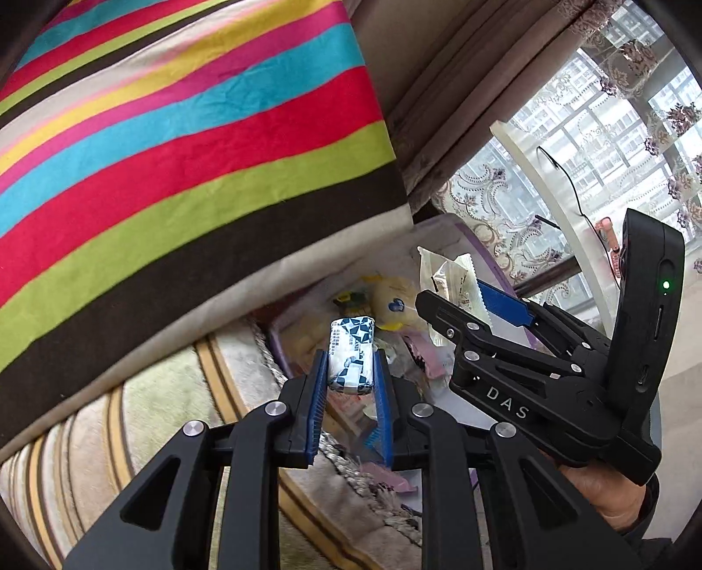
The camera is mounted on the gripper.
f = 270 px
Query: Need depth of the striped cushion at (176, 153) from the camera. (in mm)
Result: approximately 169 millimetres
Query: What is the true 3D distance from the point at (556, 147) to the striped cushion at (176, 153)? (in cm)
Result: approximately 118.7 centimetres
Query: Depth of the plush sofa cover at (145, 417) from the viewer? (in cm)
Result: approximately 9.3 centimetres
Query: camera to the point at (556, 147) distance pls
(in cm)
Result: approximately 72.2 centimetres
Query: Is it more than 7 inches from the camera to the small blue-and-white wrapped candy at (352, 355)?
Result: no
